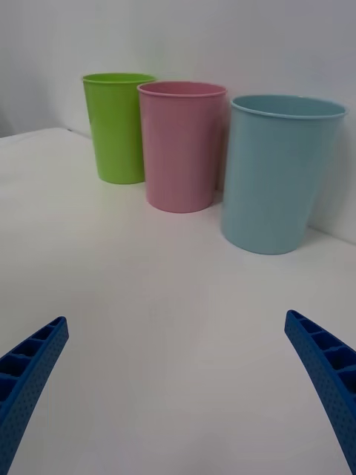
### Which has more distance from the camera: the light blue bin at (x=282, y=174) or the pink bin at (x=181, y=145)?
(A) the pink bin (B) the light blue bin
A

### More than 100 mm wide: is that true of the pink bin at (x=181, y=145)?
(A) No (B) Yes
B

### Roughly how long would you say the pink bin at (x=181, y=145) is?
(A) 469 mm (B) 89 mm (C) 155 mm (D) 269 mm
D

### How far apart, point to point, are the pink bin at (x=181, y=145) and the light blue bin at (x=282, y=174)?
(A) 191 mm (B) 81 mm (C) 294 mm (D) 124 mm
A

